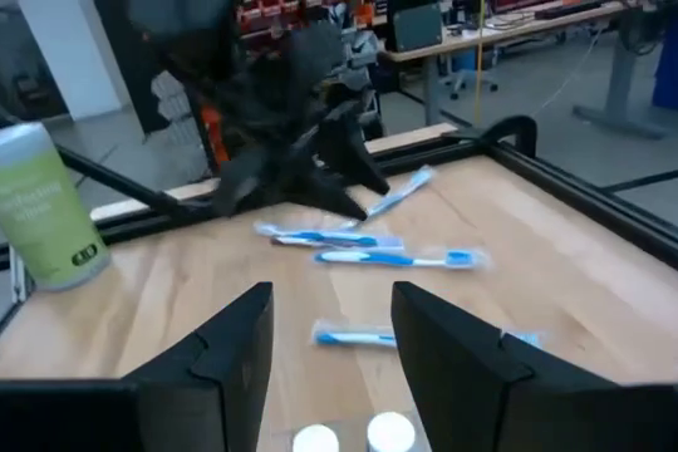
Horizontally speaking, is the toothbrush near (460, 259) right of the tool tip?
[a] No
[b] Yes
b
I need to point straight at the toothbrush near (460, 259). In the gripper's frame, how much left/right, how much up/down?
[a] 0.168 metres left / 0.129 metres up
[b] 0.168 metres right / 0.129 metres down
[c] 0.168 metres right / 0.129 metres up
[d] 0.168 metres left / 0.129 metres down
b
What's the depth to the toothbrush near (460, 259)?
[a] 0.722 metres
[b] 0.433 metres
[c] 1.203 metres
b
